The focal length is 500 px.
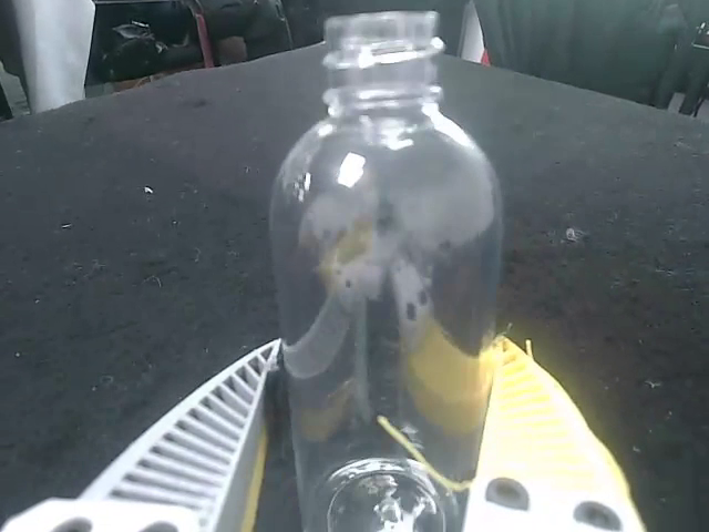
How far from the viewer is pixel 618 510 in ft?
0.24

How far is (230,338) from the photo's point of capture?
0.18 m

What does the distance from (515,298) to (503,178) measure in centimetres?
10.2

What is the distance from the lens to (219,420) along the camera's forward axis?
0.10 m

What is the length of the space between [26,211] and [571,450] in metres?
0.26

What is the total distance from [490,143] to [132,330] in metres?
0.24

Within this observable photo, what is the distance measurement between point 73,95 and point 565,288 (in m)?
1.55

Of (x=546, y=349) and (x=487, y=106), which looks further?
(x=487, y=106)

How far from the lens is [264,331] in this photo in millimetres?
187

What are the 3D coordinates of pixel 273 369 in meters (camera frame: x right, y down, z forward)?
(-0.015, 0.024, 0.110)

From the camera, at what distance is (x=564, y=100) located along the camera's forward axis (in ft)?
1.23

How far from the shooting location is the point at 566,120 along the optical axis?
1.139ft

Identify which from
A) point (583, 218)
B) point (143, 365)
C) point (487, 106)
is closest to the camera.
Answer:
point (143, 365)

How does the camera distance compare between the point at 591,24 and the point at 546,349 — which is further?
the point at 591,24

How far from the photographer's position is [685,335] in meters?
0.19

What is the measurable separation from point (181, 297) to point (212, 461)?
0.397 ft

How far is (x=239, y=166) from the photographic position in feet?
0.95

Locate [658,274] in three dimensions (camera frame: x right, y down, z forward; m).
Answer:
(0.138, 0.006, 0.220)

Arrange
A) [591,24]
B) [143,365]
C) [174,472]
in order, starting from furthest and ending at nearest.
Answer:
1. [591,24]
2. [143,365]
3. [174,472]

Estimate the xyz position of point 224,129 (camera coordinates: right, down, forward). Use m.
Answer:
(-0.077, -0.086, 0.329)

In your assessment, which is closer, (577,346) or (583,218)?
(577,346)

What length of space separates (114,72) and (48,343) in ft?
5.58

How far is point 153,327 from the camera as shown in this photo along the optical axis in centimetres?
18.6
